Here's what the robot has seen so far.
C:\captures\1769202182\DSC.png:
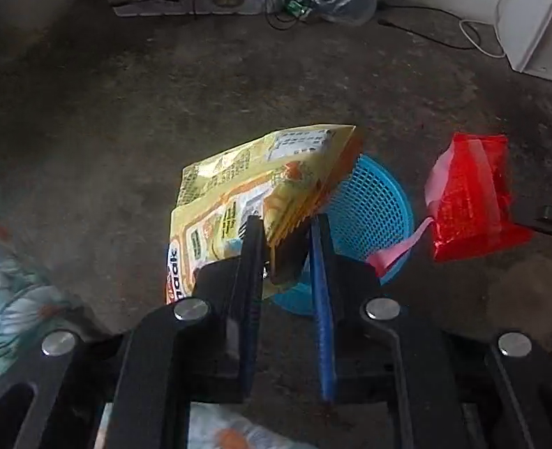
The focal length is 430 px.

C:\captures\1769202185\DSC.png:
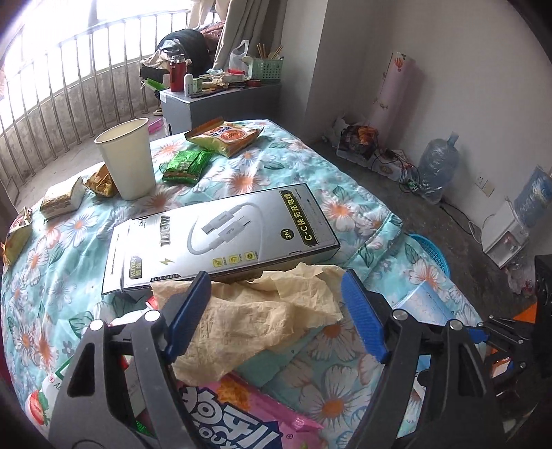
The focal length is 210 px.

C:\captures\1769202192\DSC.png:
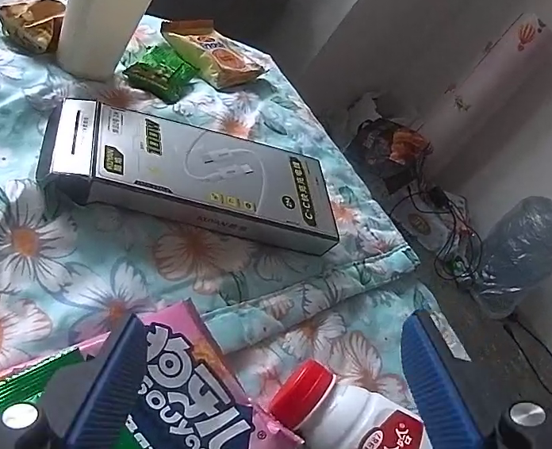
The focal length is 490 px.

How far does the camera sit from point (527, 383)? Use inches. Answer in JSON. {"result_in": 54.9}
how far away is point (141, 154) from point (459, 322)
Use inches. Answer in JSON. {"result_in": 52.4}
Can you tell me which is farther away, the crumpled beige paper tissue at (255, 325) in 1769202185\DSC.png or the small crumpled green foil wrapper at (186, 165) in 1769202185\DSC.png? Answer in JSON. {"result": "small crumpled green foil wrapper"}
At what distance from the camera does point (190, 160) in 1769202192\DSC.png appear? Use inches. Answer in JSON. {"result_in": 12.4}
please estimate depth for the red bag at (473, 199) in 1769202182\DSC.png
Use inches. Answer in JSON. {"result_in": 9.7}
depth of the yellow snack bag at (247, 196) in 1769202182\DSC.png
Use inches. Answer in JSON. {"result_in": 5.5}
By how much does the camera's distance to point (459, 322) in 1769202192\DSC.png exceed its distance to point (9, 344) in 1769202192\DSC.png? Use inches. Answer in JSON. {"result_in": 47.5}
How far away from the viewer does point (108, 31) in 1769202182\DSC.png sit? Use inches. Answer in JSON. {"result_in": 42.3}
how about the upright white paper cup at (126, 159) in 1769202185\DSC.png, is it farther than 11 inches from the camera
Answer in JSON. {"result": false}
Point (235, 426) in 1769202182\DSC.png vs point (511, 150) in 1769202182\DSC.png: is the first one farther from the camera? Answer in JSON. {"result": false}
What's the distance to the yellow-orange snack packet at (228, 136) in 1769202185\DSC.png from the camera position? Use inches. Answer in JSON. {"result_in": 11.9}
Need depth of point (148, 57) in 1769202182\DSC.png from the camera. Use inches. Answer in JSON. {"result_in": 40.8}
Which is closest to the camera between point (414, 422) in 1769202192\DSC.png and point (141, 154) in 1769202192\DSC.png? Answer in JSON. {"result": "point (414, 422) in 1769202192\\DSC.png"}
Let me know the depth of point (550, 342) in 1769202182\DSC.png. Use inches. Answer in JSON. {"result_in": 29.7}
